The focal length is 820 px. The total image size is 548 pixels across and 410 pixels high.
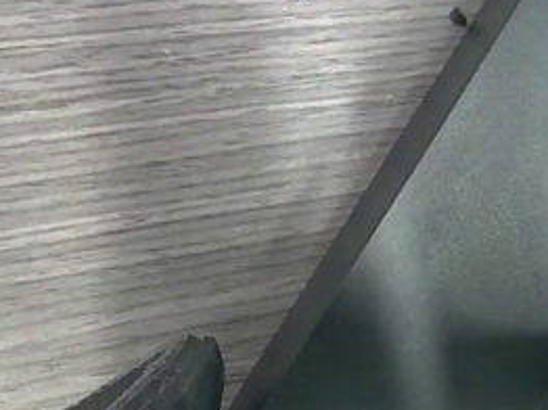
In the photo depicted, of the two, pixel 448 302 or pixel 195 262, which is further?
pixel 195 262

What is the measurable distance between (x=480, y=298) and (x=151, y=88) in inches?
2.78

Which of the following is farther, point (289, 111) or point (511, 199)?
point (289, 111)

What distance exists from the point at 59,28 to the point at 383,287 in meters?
0.073

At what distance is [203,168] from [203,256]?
0.017m

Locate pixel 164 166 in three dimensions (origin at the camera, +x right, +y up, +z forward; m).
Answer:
(-0.020, 0.007, 0.158)

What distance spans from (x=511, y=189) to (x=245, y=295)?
0.055 metres

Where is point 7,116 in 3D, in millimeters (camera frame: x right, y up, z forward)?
(-46, 15, 155)

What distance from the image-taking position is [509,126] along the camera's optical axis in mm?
139

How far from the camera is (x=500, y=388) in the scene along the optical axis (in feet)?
0.465

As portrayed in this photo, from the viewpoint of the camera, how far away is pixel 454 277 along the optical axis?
14.0 cm

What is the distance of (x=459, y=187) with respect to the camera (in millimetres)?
138

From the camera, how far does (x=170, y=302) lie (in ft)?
0.525

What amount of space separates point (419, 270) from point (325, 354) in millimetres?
21

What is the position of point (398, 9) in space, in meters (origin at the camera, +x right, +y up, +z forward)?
(0.024, 0.038, 0.161)

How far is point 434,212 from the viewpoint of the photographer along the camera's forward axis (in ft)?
0.454

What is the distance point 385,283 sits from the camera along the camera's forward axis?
0.454 ft

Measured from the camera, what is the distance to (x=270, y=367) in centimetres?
14.8

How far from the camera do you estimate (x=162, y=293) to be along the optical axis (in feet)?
0.524

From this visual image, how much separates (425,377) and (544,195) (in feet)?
0.126
